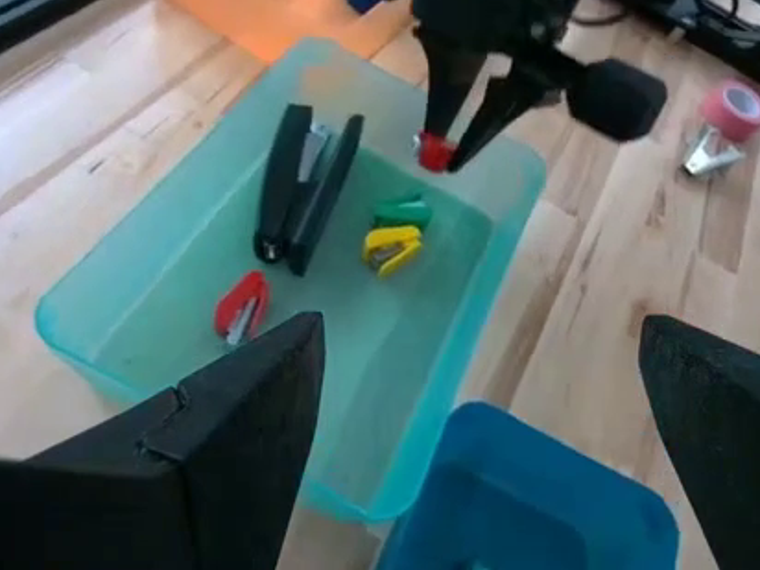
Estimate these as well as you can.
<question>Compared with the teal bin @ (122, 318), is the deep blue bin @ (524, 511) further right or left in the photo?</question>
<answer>right</answer>
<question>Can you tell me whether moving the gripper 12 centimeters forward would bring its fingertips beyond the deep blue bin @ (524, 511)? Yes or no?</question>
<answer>No.</answer>
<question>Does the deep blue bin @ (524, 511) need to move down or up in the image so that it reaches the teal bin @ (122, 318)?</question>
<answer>up</answer>
